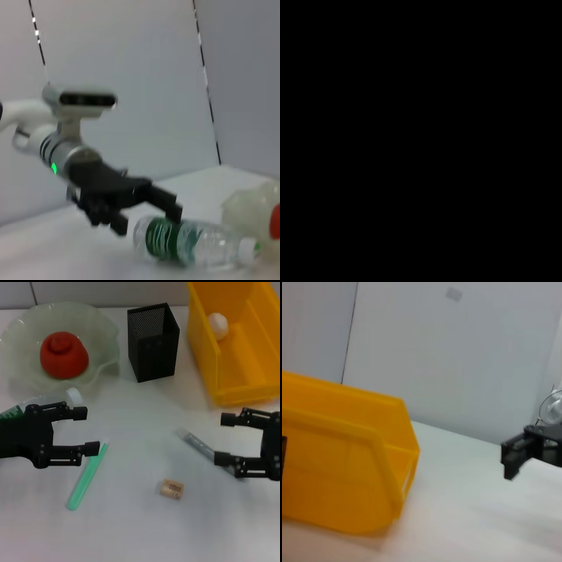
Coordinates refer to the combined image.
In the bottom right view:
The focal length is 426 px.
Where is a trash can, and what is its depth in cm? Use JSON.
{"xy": [314, 442], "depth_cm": 40.8}
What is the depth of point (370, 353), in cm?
90.6
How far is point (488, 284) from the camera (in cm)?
82.9
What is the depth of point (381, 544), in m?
0.43
